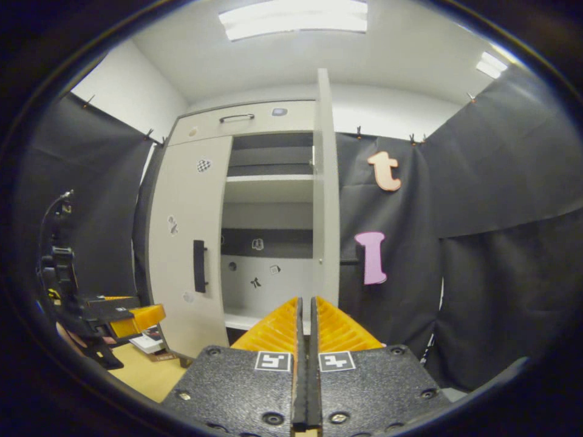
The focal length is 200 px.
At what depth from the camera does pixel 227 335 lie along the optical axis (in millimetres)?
442

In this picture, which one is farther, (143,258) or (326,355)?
(143,258)

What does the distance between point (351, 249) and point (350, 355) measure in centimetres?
91.9

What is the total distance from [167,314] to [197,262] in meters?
0.26

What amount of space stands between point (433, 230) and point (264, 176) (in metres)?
0.98

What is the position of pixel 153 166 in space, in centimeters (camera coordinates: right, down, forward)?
(-96.3, -41.2, 105.8)

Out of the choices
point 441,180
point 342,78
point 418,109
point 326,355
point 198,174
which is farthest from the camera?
point 342,78

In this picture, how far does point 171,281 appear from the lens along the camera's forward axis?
17.46 inches

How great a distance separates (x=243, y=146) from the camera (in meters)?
0.58

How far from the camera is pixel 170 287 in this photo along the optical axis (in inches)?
17.37

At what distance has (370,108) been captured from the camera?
1.19 meters

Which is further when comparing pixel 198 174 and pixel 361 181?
pixel 361 181

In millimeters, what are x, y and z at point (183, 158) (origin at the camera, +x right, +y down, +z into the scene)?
(-339, -213, 510)

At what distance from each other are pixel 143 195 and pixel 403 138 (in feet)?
5.93

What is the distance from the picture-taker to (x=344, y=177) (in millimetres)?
1020

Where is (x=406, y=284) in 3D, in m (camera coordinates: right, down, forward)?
(0.612, 0.400, 0.853)

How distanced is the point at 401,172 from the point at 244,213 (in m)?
0.90

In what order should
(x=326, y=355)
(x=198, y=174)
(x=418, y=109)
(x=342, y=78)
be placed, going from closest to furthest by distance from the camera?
(x=326, y=355) → (x=198, y=174) → (x=418, y=109) → (x=342, y=78)

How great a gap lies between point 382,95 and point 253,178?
5.181 feet

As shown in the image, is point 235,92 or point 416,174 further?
point 235,92

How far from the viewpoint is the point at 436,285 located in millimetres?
805

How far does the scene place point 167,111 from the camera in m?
1.26

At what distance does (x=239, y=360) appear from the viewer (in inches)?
2.39
